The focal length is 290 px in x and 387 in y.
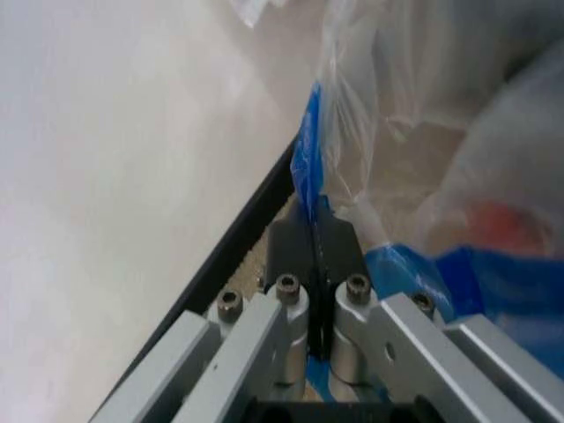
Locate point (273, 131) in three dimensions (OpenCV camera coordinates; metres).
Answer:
(-0.008, -0.078, 0.362)

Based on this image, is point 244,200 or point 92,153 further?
point 244,200

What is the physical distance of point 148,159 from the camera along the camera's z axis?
0.301 m

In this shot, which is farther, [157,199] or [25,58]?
[157,199]

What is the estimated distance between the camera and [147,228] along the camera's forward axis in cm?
33.3

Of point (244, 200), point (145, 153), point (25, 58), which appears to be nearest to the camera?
point (25, 58)

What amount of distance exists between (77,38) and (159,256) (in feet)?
0.630

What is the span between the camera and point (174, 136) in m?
0.305

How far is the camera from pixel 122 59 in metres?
0.256

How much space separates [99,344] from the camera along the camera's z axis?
36.6cm

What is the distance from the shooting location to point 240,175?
1.199 feet

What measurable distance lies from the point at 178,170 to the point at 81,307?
16.7 centimetres

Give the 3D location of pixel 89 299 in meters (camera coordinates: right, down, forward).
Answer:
(-0.223, 0.074, 0.334)

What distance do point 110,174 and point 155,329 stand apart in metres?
0.187

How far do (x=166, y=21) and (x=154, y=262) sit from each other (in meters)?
0.207

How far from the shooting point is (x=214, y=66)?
296mm

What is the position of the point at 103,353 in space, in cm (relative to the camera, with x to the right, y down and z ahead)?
(-23.2, 13.7, 37.6)

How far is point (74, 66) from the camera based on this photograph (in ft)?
0.790

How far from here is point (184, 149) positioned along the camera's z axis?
317 millimetres

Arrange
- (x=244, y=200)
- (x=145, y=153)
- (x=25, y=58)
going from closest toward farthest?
(x=25, y=58) < (x=145, y=153) < (x=244, y=200)

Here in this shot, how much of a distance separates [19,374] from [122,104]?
0.270m

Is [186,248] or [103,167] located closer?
[103,167]

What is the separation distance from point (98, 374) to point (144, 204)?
205 millimetres
